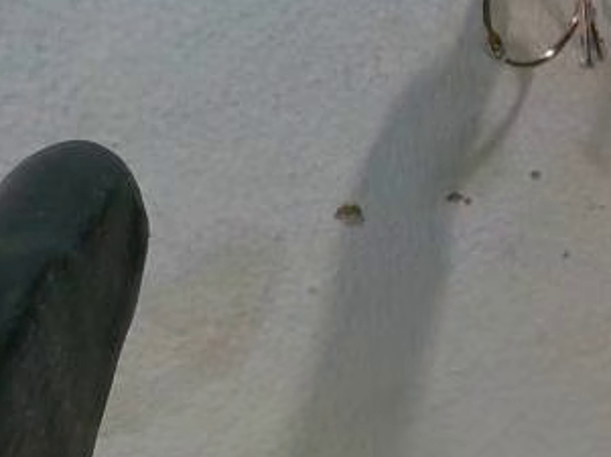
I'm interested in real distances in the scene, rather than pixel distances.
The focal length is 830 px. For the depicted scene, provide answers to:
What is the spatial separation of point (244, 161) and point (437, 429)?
0.12 meters

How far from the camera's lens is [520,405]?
284mm

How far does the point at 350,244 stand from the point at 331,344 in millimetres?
33

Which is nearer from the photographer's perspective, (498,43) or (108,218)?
(108,218)

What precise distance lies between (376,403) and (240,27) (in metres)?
0.13

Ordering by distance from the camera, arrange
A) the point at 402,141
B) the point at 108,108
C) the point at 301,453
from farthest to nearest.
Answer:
the point at 301,453
the point at 402,141
the point at 108,108

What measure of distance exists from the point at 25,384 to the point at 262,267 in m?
0.17

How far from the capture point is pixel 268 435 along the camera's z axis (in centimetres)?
25.7

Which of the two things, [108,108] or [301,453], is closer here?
[108,108]

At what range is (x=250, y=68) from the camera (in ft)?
0.69

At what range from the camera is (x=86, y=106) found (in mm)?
201

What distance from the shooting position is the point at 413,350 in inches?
10.31

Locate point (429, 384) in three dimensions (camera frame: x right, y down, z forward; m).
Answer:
(0.040, 0.050, 0.269)

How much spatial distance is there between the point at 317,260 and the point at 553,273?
82mm

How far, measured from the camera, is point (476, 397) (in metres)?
0.28

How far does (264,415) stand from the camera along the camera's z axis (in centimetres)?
25.4

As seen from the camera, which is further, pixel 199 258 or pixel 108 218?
pixel 199 258

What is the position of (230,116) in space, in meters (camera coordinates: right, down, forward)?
(-0.020, -0.029, 0.214)

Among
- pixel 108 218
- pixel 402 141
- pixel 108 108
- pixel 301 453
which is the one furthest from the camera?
pixel 301 453

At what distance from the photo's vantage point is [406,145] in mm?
233

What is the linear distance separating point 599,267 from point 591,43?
77 millimetres

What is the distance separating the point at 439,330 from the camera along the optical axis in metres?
0.26

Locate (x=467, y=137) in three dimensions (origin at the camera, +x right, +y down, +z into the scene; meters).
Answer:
(0.047, -0.027, 0.237)
